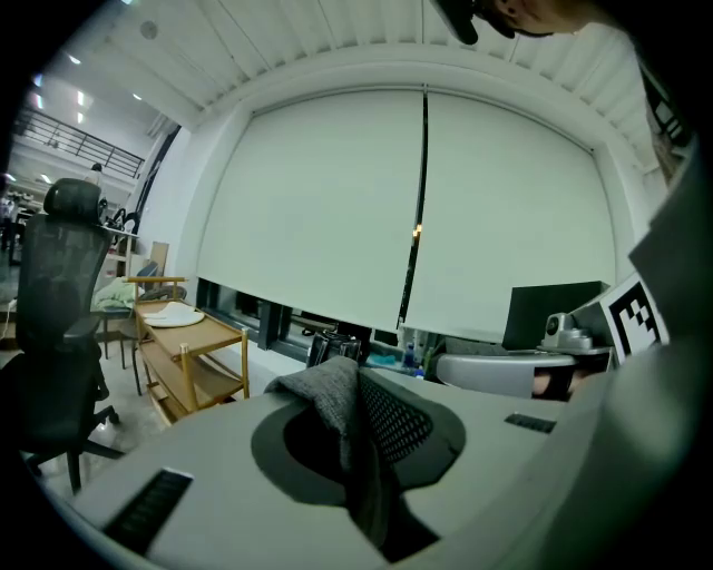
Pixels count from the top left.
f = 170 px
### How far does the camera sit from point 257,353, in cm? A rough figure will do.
Around 94 cm.

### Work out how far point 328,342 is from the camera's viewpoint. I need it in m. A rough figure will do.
Point 328,342 sits about 0.76 m away.

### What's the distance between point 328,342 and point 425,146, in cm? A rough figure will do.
They're about 123 cm apart.

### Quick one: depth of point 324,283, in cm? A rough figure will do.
Maybe 88 cm.

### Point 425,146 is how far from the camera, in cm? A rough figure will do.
Approximately 80 cm.

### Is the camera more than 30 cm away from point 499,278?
yes

